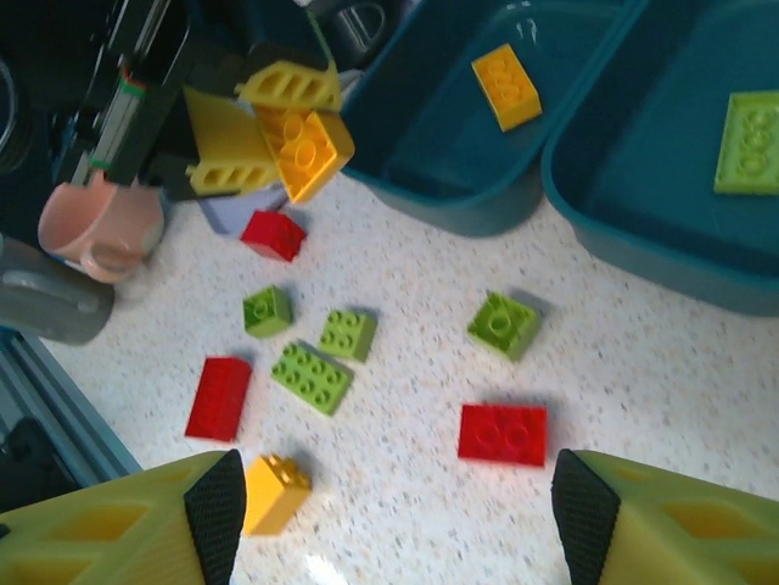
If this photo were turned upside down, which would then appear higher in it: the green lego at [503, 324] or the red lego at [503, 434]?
The red lego

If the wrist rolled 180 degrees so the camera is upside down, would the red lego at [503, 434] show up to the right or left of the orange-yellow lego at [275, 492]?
Left

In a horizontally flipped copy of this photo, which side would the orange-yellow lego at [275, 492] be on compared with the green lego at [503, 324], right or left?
Right

